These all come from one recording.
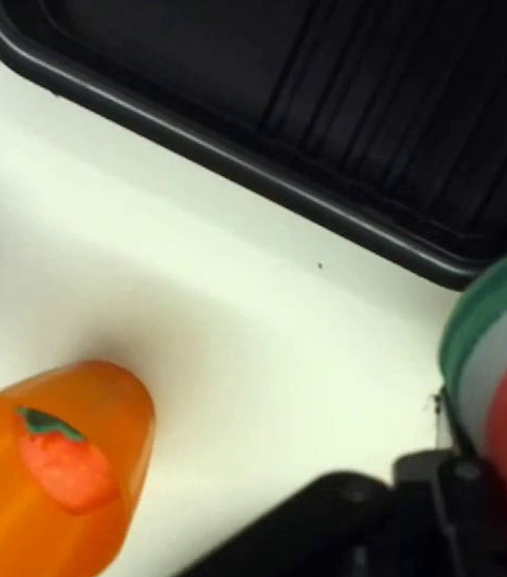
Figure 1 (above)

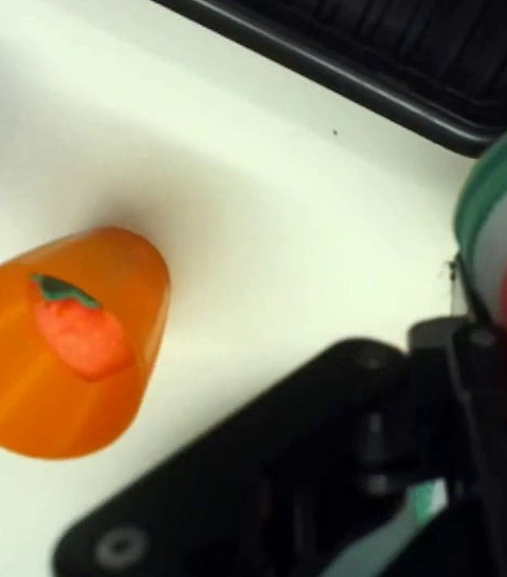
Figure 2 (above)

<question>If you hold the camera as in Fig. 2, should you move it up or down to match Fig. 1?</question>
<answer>up</answer>
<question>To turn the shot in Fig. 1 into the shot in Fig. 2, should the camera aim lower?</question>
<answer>yes</answer>
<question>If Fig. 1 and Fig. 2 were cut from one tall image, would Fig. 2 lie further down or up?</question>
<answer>down</answer>
